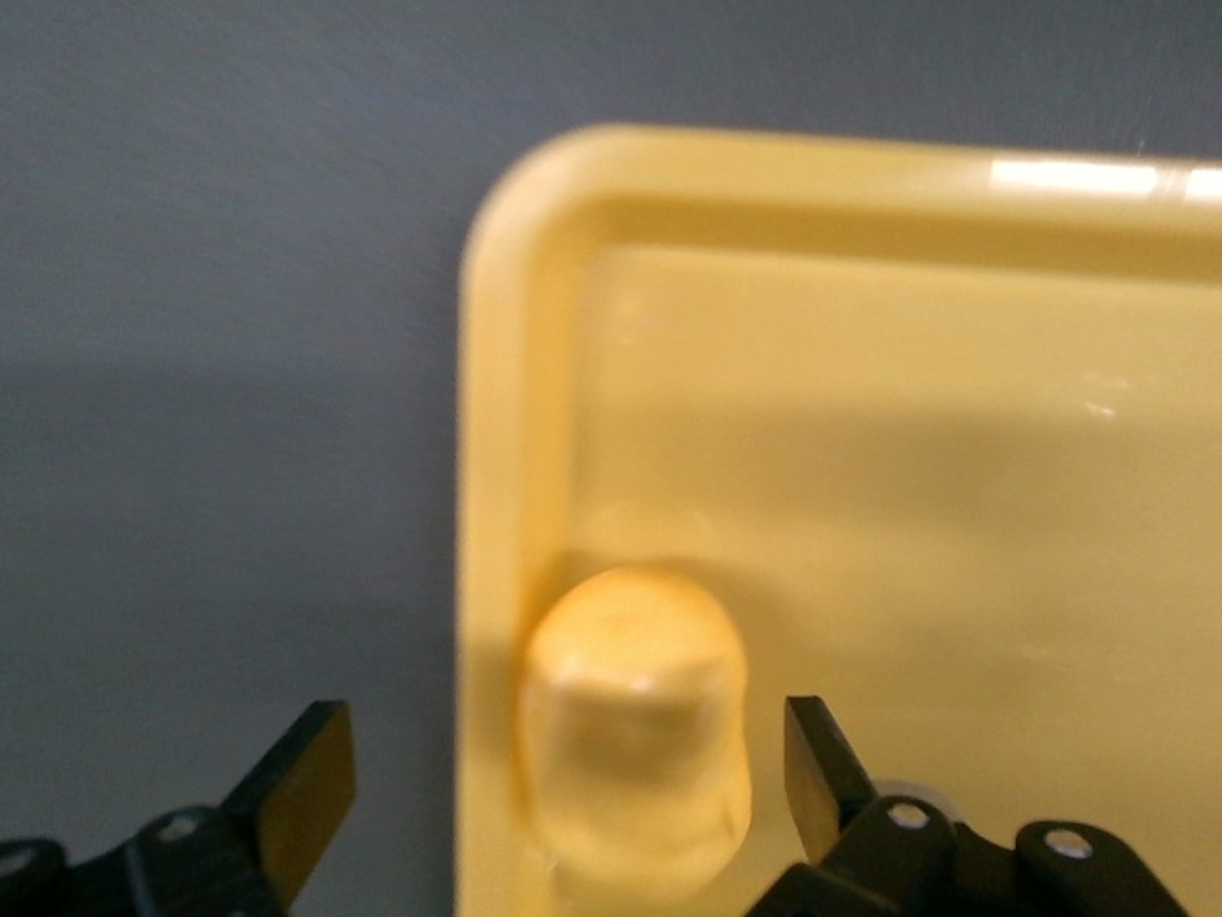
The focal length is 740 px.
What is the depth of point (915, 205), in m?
0.177
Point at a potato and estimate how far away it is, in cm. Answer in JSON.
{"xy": [638, 726], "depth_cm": 17.6}
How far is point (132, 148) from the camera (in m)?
0.201
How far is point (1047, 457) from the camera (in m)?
0.206
